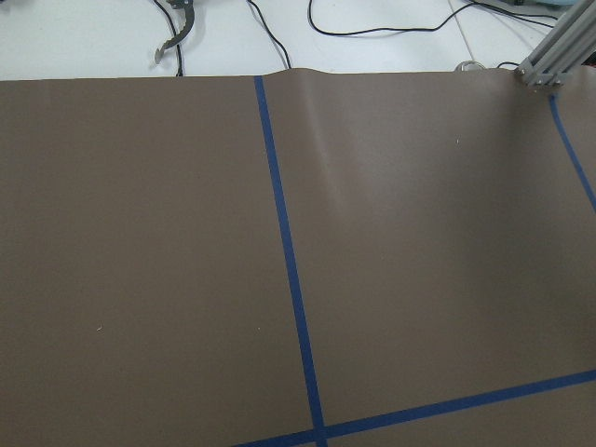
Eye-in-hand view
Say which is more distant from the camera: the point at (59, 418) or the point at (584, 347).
The point at (584, 347) is deeper.
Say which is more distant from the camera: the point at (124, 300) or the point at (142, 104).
The point at (142, 104) is deeper.
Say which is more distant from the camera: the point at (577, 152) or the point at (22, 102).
The point at (577, 152) is deeper.
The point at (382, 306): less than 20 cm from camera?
no
